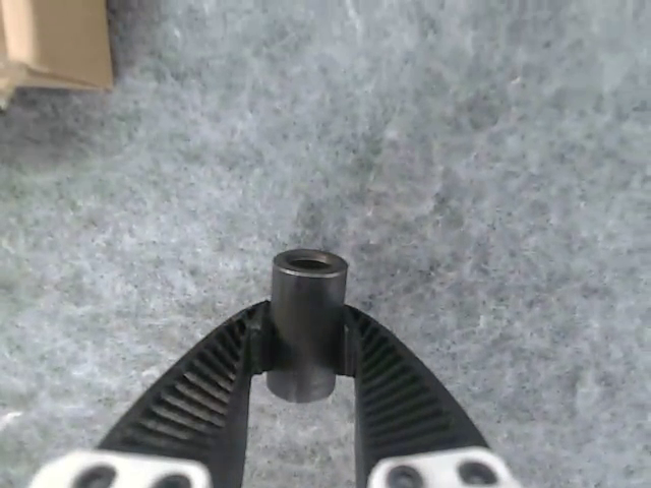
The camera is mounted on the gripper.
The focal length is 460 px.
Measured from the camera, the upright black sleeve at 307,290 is 11.0 cm away.
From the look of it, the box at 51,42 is 9.8 cm from the camera.
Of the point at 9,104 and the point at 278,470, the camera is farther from the point at 278,470.
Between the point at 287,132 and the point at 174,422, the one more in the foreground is the point at 174,422.
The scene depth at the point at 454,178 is 13.2 cm.
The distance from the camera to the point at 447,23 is 12.3 cm.
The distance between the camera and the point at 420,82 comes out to 12.6 cm.
